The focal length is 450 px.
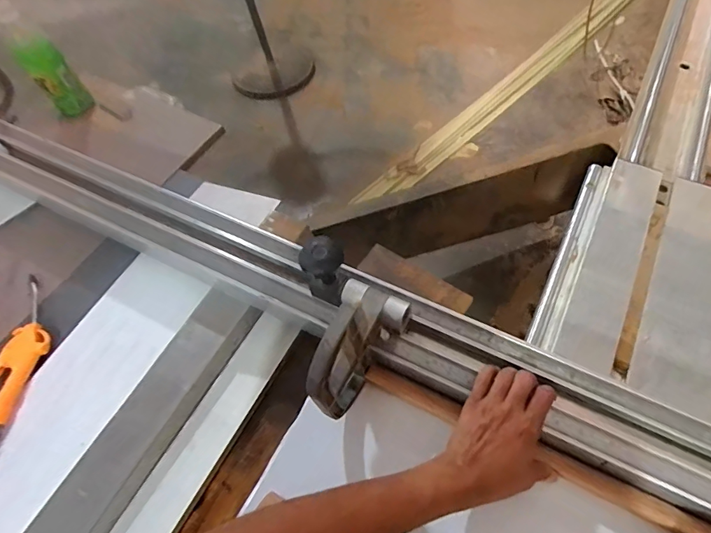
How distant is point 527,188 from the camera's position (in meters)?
1.314

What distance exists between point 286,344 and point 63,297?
35.8cm

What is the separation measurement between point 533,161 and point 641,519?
1.002 m

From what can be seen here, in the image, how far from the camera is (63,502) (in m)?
0.550

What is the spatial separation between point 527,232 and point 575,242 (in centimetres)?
94.1

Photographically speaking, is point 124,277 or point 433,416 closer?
point 433,416

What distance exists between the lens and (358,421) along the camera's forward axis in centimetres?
54.3

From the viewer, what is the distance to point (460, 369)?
1.644 feet

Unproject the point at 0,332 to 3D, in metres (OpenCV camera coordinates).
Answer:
(-0.506, 0.094, 0.709)

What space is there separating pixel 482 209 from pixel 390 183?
1.739 ft

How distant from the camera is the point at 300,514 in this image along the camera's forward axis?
13.55 inches

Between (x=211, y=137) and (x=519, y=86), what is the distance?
1554 millimetres

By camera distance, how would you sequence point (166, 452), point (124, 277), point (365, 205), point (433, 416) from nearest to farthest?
point (433, 416) → point (166, 452) → point (124, 277) → point (365, 205)

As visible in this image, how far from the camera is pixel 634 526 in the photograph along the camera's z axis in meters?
0.444

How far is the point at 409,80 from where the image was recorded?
2.021 metres

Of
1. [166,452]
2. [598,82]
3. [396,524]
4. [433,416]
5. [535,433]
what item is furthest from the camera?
[598,82]

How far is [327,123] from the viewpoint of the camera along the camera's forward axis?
195.7 centimetres

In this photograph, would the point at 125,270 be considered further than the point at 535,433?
Yes

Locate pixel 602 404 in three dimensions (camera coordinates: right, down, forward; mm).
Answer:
(271, 150, 470)

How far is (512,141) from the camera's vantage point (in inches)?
71.03

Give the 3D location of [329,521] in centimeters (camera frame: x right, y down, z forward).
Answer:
(-1.8, 19.4, 34.9)

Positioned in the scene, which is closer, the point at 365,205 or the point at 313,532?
the point at 313,532

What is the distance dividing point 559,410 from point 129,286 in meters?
0.614
